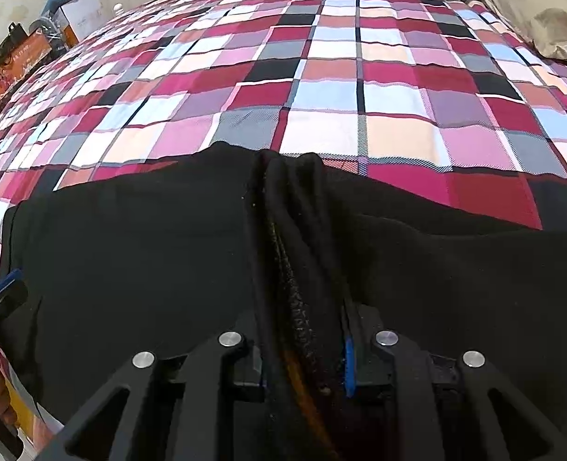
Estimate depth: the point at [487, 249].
about 13 centimetres
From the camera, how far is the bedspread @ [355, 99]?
about 24 centimetres
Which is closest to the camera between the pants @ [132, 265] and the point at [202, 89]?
the pants @ [132, 265]
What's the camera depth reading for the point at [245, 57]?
about 33 centimetres
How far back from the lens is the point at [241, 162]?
about 19 centimetres
